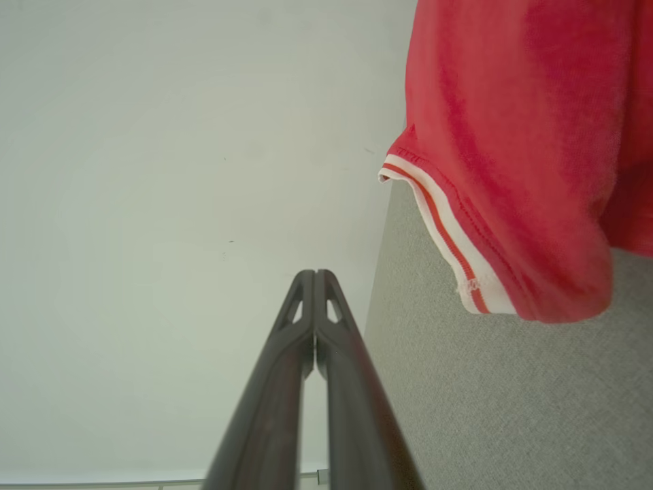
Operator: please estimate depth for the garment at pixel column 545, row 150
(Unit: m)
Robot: Its depth is about 0.09 meters.
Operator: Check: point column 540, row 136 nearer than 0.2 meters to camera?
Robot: yes
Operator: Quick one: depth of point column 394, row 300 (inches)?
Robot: That's 14 inches.
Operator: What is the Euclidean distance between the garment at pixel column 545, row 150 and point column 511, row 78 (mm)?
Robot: About 22 millimeters.
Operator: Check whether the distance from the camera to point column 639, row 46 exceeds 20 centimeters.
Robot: no
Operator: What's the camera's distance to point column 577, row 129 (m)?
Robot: I'd estimate 0.08 meters.
